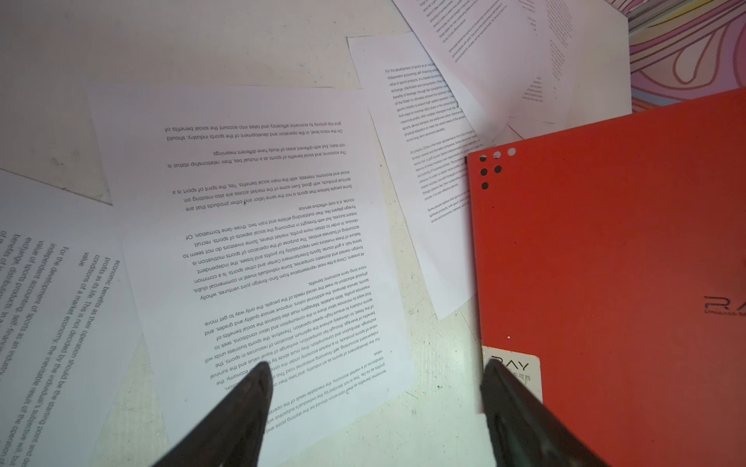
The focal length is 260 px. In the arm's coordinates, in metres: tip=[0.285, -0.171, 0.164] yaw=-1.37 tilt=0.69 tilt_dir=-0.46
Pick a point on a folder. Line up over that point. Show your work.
Folder: pixel (610, 206)
Where the gripper would land: (292, 303)
Error right in the picture ~ 0.239 m
Error up in the picture ~ 0.077 m
Picture right, in the arm's axes = (cos(yaw), sin(yaw)) = (cos(-1.37), sin(-1.37)) = (0.199, -0.980)
Picture up, in the arm's axes = (-sin(yaw), cos(yaw)) = (0.980, 0.199)
Move = error right * picture right + error up * picture up = 0.239 * (0.199, -0.980) + 0.077 * (0.980, 0.199) = (0.123, -0.219) m
New position = tip + move = (0.285, -0.171) + (0.123, -0.219) = (0.408, -0.390) m
Distance to move = sqrt(0.123**2 + (-0.219)**2) = 0.251 m
Lined up before moving (within 0.02 m)? 0.251 >= 0.02, so no
